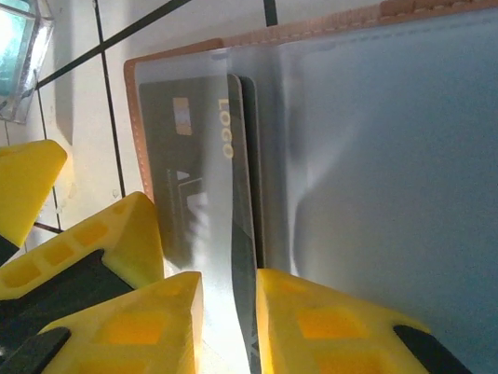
fingertips → the dark card at (193, 170) = 3.7 cm
